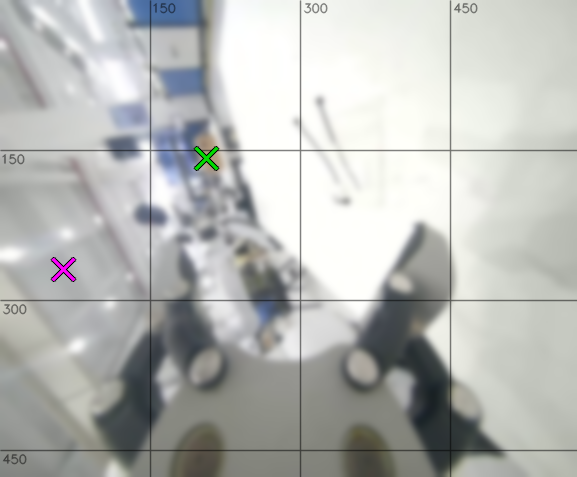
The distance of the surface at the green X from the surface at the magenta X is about 379 cm.
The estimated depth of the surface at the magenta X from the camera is 339 cm.
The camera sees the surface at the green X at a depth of 175 cm.
